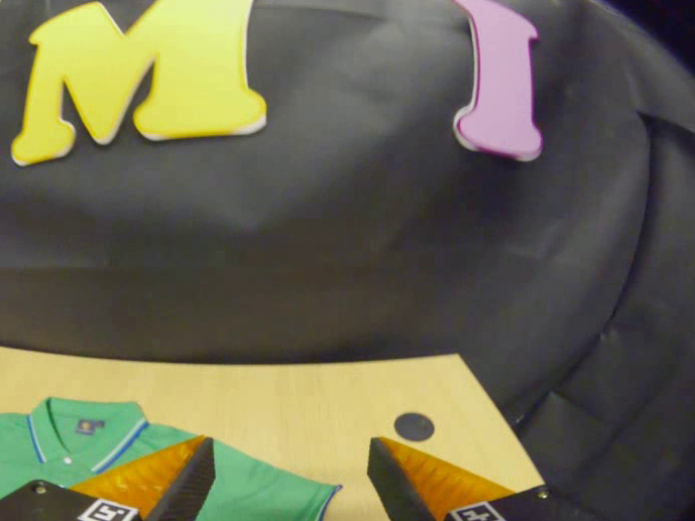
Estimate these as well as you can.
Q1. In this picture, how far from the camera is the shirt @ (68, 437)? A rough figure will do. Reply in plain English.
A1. 219 millimetres.

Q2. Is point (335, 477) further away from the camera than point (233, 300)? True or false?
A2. false

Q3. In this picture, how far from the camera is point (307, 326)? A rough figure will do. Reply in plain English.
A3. The depth is 425 millimetres.

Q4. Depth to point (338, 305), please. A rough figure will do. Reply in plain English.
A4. About 419 millimetres.

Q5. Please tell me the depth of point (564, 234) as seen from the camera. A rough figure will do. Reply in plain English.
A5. Approximately 434 millimetres.

